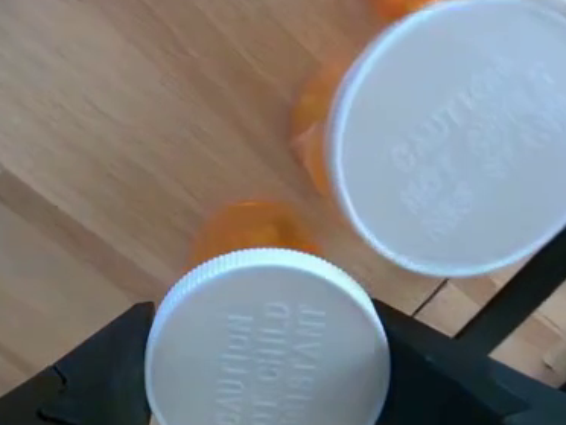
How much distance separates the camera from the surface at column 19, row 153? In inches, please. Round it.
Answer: ~5 in
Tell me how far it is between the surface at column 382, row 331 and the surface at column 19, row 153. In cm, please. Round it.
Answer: ~11 cm
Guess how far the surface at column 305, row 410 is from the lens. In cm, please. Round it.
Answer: ~9 cm
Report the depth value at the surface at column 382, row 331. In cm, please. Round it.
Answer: ~9 cm
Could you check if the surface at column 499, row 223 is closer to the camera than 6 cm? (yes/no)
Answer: No
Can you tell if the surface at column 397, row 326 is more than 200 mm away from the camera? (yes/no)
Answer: No
